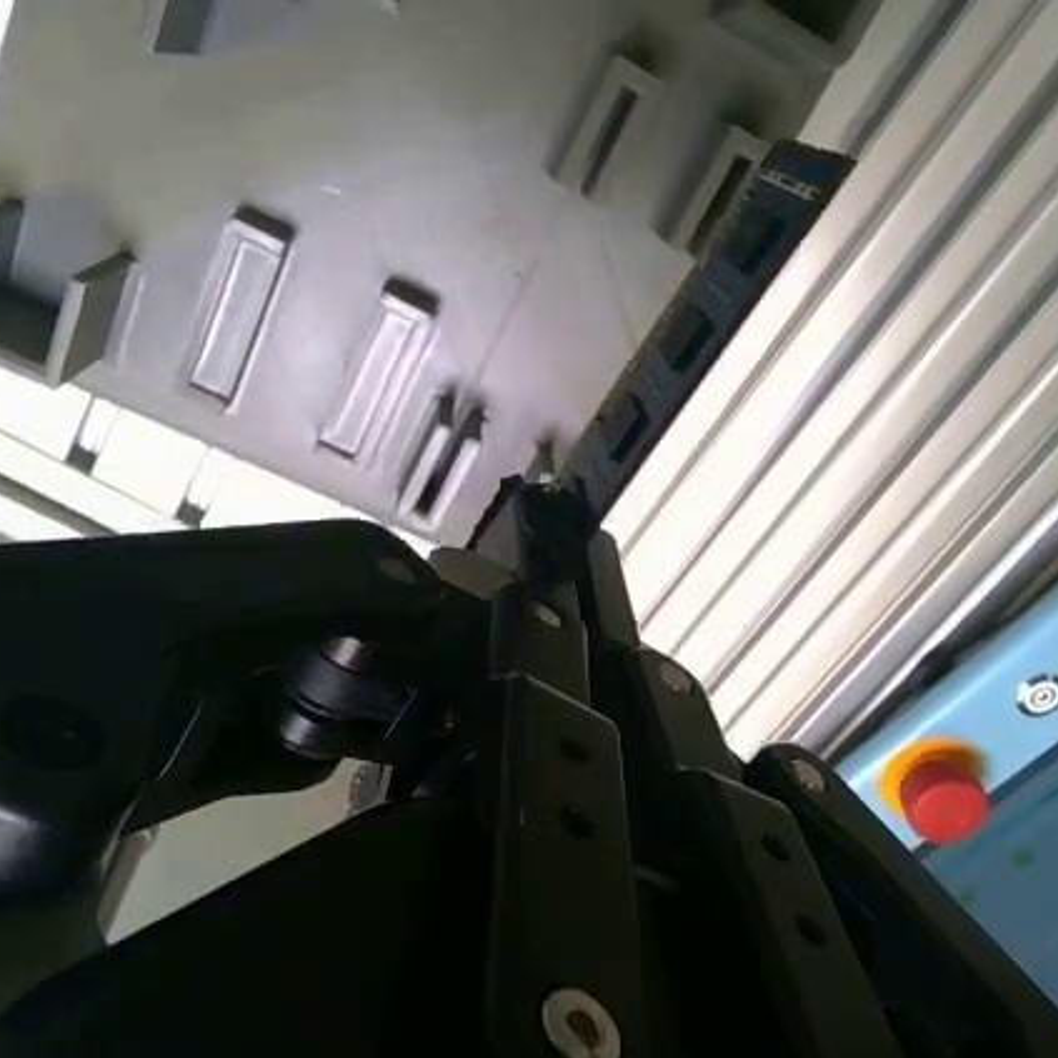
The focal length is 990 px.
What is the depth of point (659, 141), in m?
0.282
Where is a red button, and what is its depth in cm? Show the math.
Position in the image: (946, 801)
Opposite edges: (912, 770), (974, 832)
Apparent span = √((974 − 912)² + (832 − 770)²) = 88 px
Physical span ≈ 3.0 cm
Distance = focal length × physical span ÷ apparent span = 990 × 3.0 ÷ 88 = 33.8 cm
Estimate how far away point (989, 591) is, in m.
0.363
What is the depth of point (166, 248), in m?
0.293
